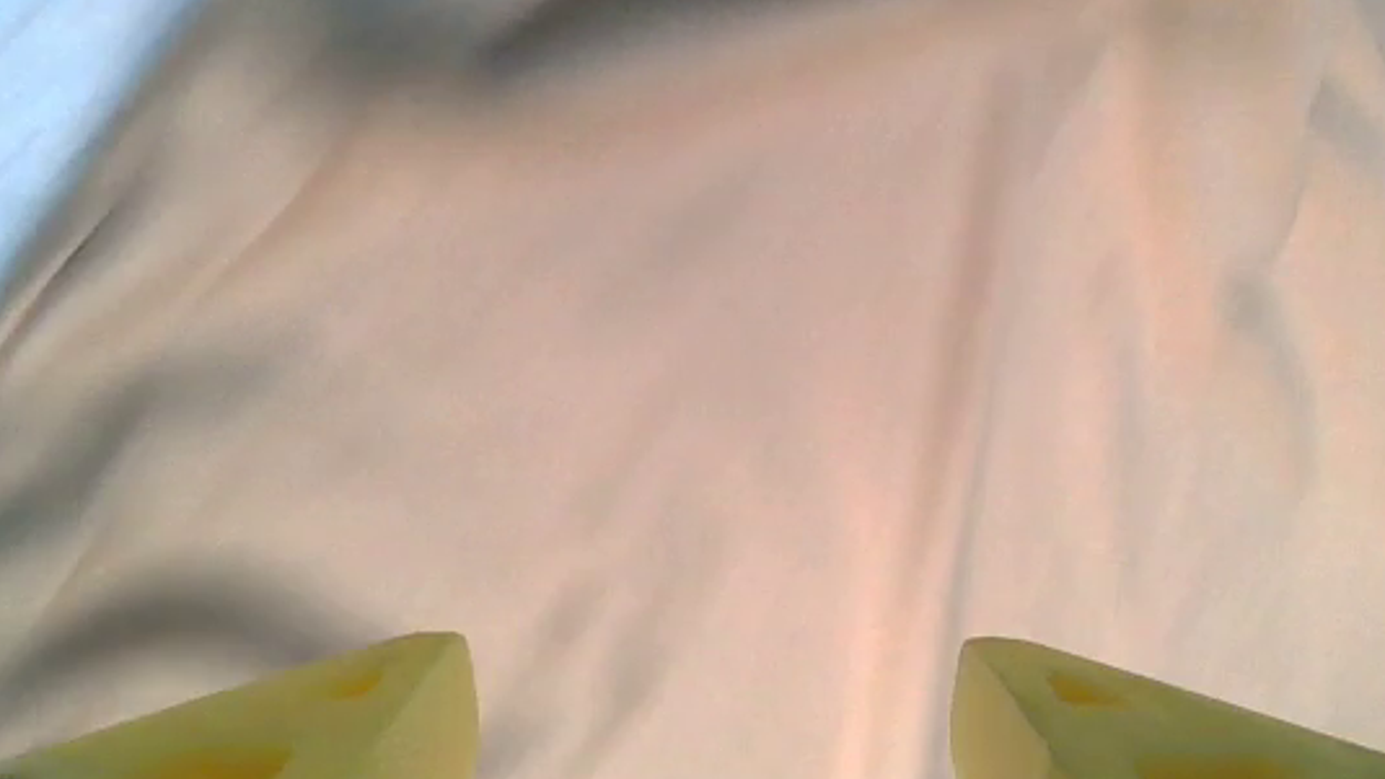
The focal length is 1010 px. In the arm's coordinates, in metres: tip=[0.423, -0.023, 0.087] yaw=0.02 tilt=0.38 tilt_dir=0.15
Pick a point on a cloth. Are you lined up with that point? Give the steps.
Cloth: at (798, 291)
Where the gripper would land: (540, 353)
Offset right in the picture ≈ 0.044 m
Offset up in the picture ≈ 0.004 m
Picture right, in the arm's axes = (cos(yaw), sin(yaw)) = (cos(0.02), sin(0.02)) = (1.000, 0.020)
Picture up, in the arm's axes = (-sin(yaw), cos(yaw)) = (-0.020, 1.000)
Move = offset right × picture right + offset up × picture up = 0.044 × (1.000, 0.020) + 0.004 × (-0.020, 1.000) = (0.044, 0.005) m
New position = tip + move = (0.423, -0.023) + (0.044, 0.005) = (0.467, -0.018) m
Length of the move = √(0.044² + 0.005²) = 0.044 m
Lined up (within 0.02 m)? 0.044 ≥ 0.02, so no
